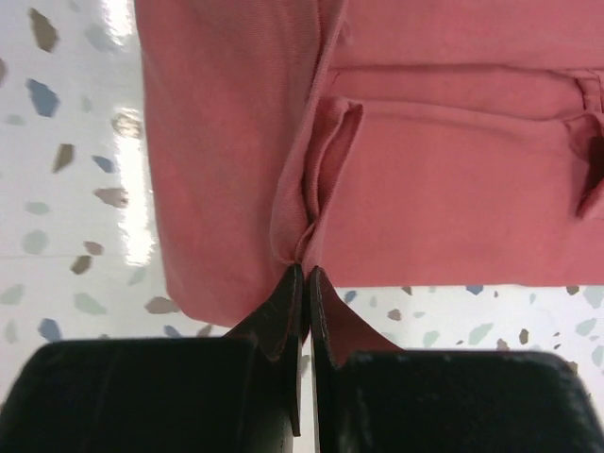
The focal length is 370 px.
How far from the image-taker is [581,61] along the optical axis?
0.227m

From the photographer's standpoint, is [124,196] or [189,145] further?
[124,196]

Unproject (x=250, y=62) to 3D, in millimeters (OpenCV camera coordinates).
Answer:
(-27, -77, 168)

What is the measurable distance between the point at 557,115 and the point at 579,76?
0.082 ft

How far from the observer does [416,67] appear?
0.711ft

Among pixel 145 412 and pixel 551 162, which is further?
pixel 551 162

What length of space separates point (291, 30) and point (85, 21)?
11.1cm

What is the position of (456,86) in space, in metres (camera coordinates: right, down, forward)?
(0.089, -0.089, 0.224)

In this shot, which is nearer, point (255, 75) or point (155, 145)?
point (255, 75)

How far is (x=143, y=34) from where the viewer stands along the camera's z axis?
177 mm

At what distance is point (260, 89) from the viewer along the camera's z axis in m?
0.171

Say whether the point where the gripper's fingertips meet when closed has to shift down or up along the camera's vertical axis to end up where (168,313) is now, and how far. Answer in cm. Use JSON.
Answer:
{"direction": "down", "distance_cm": 3.3}

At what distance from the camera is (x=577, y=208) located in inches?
10.09

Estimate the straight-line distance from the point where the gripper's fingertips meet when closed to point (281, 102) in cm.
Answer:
8.1

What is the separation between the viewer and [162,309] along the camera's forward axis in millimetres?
231

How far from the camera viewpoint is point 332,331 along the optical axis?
0.084 metres

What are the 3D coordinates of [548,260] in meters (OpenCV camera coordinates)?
(0.173, 0.021, 0.267)

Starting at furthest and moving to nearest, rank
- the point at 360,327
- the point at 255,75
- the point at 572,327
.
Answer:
the point at 572,327 → the point at 255,75 → the point at 360,327

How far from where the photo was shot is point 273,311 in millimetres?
97

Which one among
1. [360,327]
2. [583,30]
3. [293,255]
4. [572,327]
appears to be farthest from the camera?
[572,327]

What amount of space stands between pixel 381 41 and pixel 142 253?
183 millimetres

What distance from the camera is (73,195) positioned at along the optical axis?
20.5cm

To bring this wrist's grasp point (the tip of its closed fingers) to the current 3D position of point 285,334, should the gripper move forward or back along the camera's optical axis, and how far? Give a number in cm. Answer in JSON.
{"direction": "back", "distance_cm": 6.7}

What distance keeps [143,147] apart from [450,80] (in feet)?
0.602

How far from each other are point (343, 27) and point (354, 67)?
0.071ft

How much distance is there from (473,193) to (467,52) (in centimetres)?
8.6

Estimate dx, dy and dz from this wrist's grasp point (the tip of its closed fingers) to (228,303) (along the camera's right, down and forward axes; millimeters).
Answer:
(-43, 21, 56)
